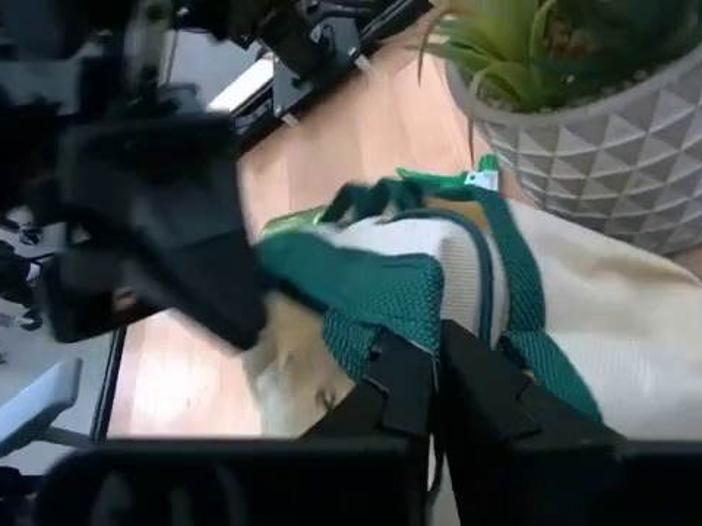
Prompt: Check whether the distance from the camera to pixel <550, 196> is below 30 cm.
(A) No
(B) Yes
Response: (B) Yes

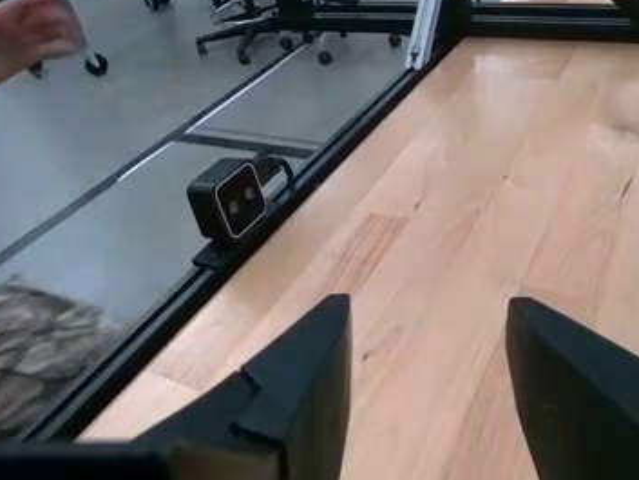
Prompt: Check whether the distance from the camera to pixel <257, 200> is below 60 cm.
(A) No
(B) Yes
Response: (B) Yes

